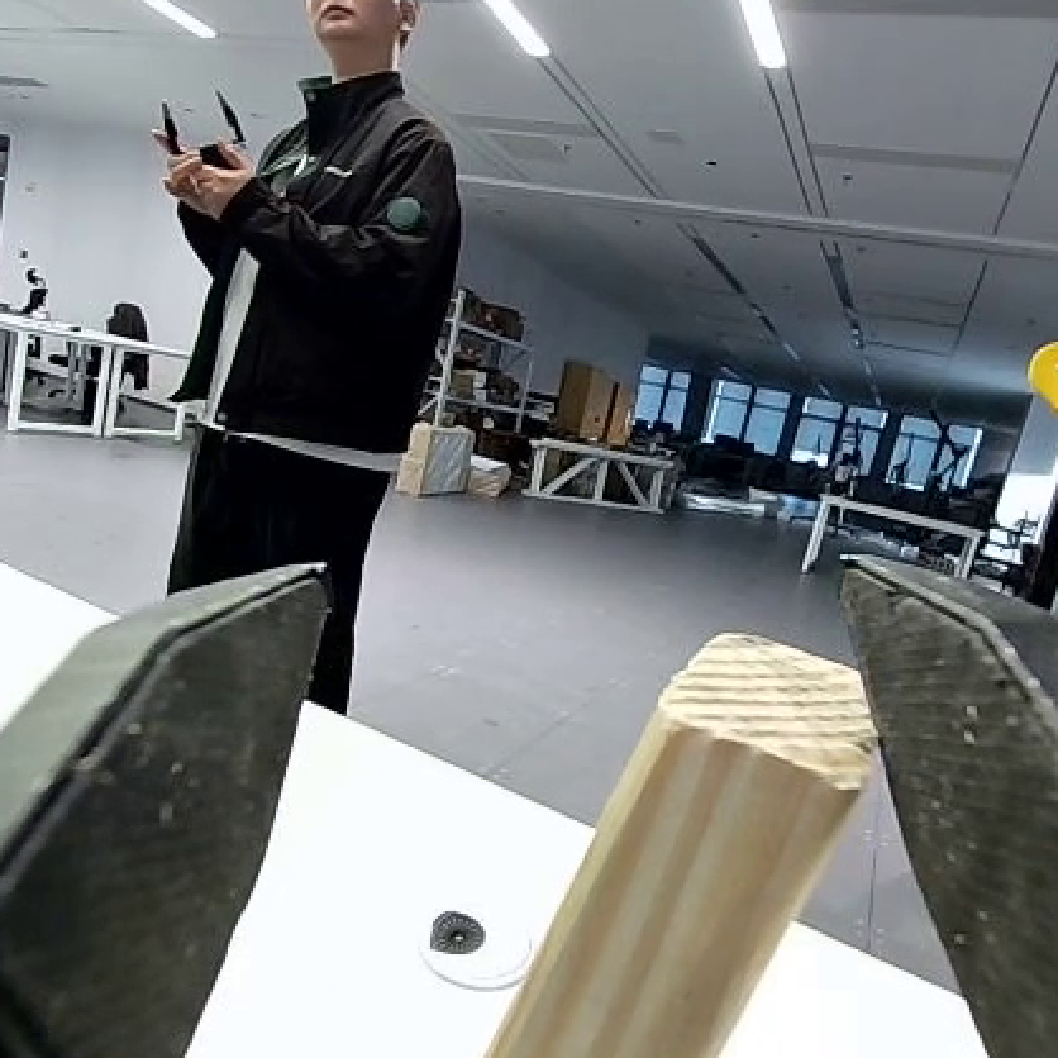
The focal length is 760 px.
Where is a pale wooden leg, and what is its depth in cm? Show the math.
Pixel: (750, 768)
Endpoints: (588, 856), (773, 945)
Span in the image = √((773 − 588)² + (945 − 856)²) = 205 px
Actual span ≈ 2.5 cm
Distance = focal length × actual span ÷ span in the image = 760 × 2.5 ÷ 205 = 9.3 cm
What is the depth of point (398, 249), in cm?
107.5
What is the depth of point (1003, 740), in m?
0.063
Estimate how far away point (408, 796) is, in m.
0.453
